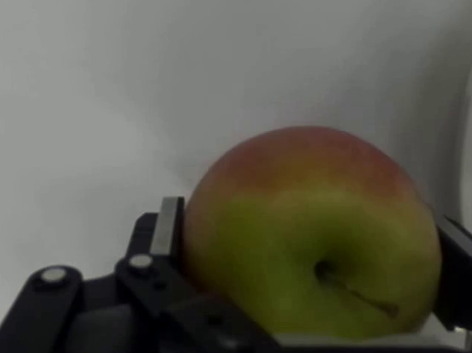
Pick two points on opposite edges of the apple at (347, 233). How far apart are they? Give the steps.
True size ≈ 6.2 cm
Endpoints: (184, 222), (437, 240)
Size in pixels = √((437 − 184)² + (240 − 222)²) = 254 px
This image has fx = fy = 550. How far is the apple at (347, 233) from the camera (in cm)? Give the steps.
Distance from the camera = focal length × true size / size in pixels = 550 × 6.2 / 254 = 13.4 cm
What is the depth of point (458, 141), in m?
0.186
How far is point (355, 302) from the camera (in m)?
0.128
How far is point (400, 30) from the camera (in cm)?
19.1
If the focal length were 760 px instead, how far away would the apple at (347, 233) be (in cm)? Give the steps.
Distance from the camera = focal length × true size / size in pixels = 760 × 6.2 / 254 = 18.6 cm
